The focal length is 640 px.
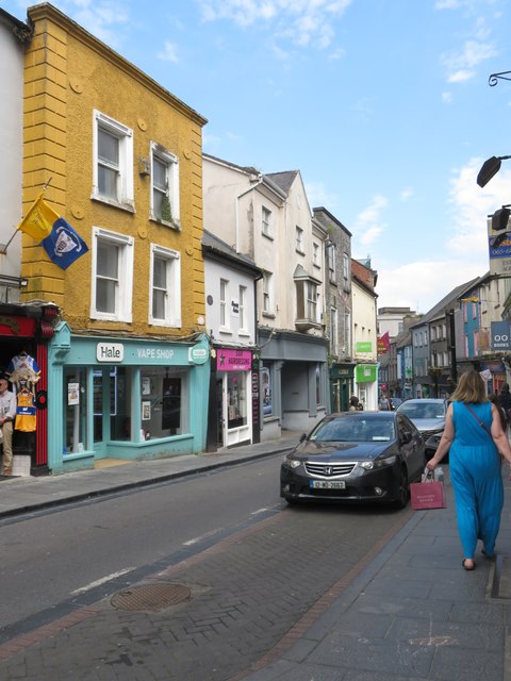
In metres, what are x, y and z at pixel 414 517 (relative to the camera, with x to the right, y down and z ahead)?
(2.05, 2.29, 8.20)

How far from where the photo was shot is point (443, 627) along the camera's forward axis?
4.31 meters

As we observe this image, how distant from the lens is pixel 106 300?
49.4 ft

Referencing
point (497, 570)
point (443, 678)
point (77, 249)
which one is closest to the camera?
point (443, 678)

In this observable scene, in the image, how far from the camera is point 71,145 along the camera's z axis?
13.8 m

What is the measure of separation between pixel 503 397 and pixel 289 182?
1317cm

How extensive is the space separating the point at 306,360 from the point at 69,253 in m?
17.2

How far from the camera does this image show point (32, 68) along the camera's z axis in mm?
13289

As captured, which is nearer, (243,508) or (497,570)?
(497,570)

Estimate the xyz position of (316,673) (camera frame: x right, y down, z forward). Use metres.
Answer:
(0.36, 1.94, 3.70)

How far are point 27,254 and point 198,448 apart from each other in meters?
7.82

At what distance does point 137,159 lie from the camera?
52.6ft

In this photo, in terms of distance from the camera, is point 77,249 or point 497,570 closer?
point 497,570

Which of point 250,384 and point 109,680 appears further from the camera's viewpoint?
point 250,384

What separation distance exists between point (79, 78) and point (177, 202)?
4.51m

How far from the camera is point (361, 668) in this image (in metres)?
3.73

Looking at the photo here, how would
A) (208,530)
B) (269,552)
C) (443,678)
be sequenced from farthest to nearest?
(208,530) → (269,552) → (443,678)

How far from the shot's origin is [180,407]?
18.0 m

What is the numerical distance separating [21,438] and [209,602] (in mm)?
8323

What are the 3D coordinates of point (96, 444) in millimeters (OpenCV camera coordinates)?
(-3813, 2487, 15219)

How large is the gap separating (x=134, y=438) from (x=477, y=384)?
11.3 meters

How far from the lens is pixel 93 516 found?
9258mm

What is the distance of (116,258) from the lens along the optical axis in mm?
15492
